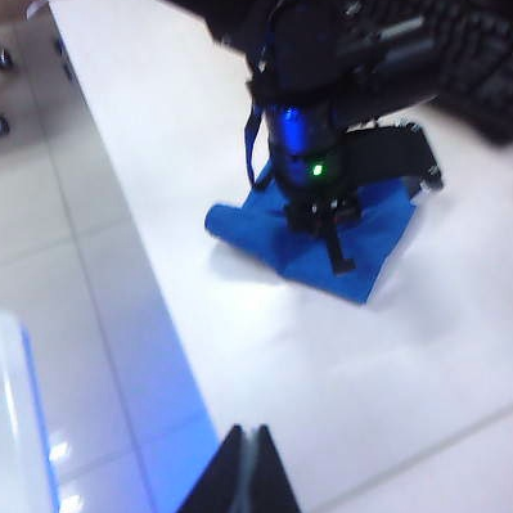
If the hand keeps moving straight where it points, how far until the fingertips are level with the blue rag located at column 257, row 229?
0.366 meters
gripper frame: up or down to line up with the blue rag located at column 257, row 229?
down
